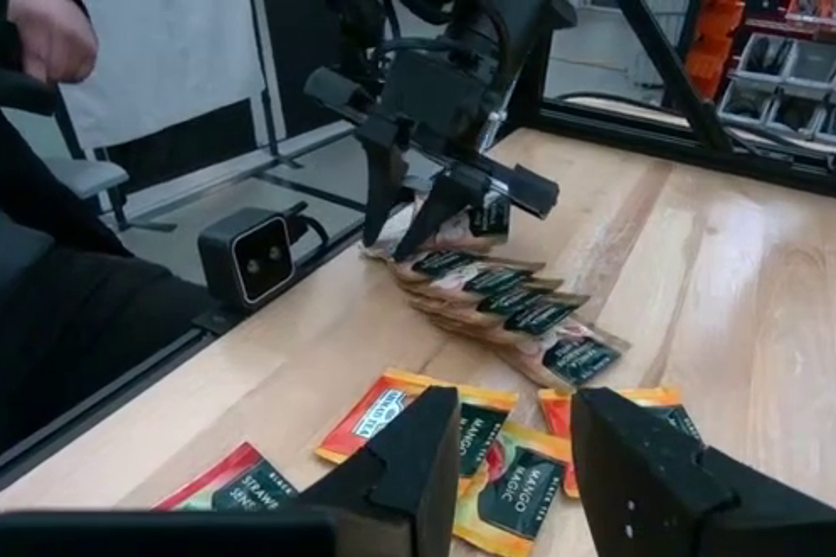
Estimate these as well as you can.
If the orange-yellow packet at x=658, y=397 tows the red packet at x=244, y=485 behind it, which way is the pair heading in the image, right or left?

Right

If the image were spun half a turn in its own plane, would the mango packet at x=502, y=507 lie to the left or right of the red packet at x=244, y=485?

Left

If this shot were displayed mirrored, like a selfie preview, is the orange-yellow packet at x=658, y=397 on the left or right of the mango packet at x=502, y=507?

Left

